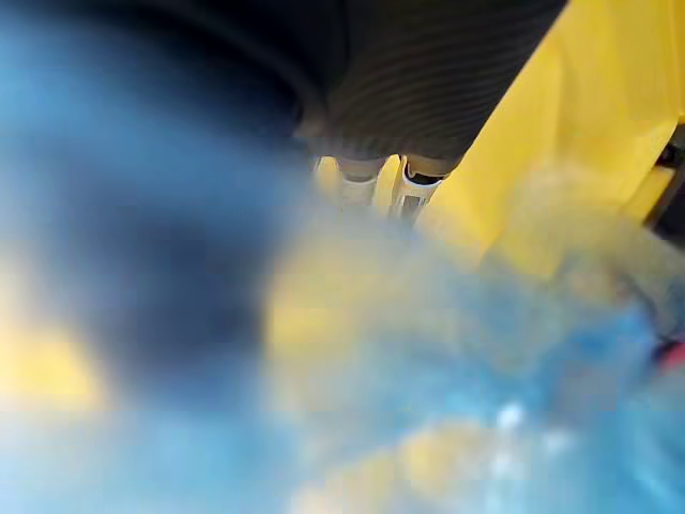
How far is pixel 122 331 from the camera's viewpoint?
5.8 centimetres

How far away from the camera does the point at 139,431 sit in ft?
0.23

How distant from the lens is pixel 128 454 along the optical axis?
0.07 meters

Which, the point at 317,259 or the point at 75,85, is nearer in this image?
the point at 75,85

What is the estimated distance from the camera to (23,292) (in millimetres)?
47

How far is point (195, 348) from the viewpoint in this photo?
6.6 centimetres

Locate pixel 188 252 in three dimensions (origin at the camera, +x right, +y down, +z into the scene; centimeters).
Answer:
(-2.4, -0.3, 5.4)

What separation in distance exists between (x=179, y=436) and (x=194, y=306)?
3.6 cm

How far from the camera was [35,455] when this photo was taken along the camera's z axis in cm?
5.9

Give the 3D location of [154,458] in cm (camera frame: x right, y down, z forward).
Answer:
(-3.9, 4.1, 7.1)

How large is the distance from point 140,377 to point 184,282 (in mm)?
24

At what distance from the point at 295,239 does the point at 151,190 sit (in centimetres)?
2.7

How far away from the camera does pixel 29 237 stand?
0.04m

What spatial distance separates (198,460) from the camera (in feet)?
0.26

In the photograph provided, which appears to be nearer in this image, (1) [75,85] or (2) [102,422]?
(1) [75,85]

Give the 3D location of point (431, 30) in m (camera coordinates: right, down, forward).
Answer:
(0.013, -0.032, 0.043)

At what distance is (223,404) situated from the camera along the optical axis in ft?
0.25

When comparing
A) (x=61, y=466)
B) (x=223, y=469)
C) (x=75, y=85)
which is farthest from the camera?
(x=223, y=469)

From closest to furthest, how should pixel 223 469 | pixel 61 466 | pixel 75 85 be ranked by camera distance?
pixel 75 85, pixel 61 466, pixel 223 469

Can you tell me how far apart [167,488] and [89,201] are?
0.220 feet

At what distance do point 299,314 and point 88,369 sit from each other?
4.3 centimetres

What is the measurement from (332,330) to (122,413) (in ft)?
0.16

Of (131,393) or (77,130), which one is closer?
(77,130)
